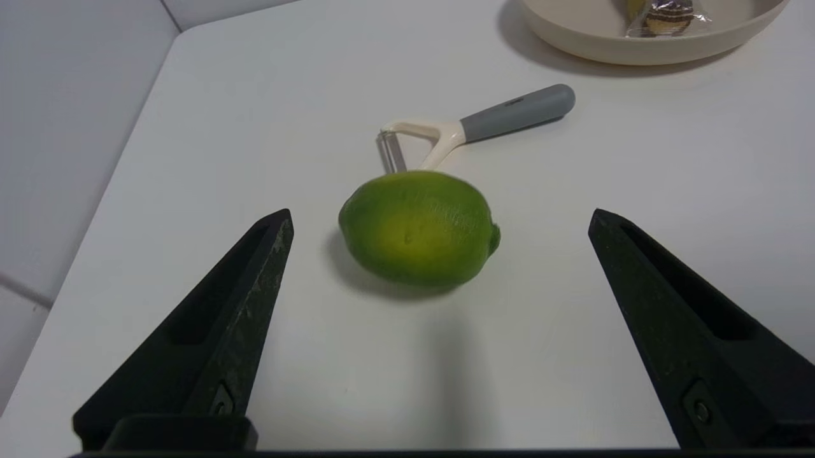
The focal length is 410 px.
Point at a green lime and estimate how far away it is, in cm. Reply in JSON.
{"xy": [420, 231], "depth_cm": 19.3}
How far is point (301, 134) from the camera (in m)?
0.351
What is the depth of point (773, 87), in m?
0.286
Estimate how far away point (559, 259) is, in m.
0.236
